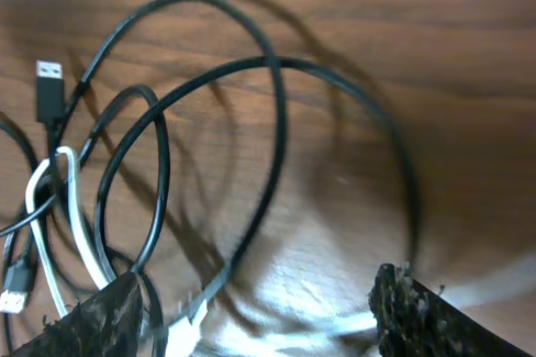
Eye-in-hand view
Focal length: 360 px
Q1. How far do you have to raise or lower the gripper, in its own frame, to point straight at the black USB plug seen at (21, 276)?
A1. Down: 7.7 cm.

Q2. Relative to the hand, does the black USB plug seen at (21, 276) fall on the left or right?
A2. Left.

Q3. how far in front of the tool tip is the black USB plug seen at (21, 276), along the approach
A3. ~10.2 cm.

